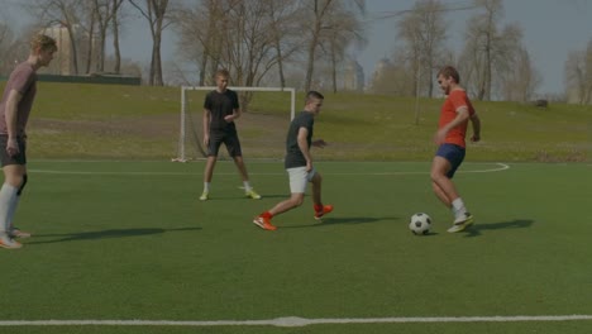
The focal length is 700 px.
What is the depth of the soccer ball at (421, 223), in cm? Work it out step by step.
Edges: (409, 223), (431, 223)
Physical size ≈ 26.7 cm
Apparent size = 431 - 409 = 22 px
Distance = focal length * physical size / apparent size = 700 * 26.7 / 22 = 849.5 cm
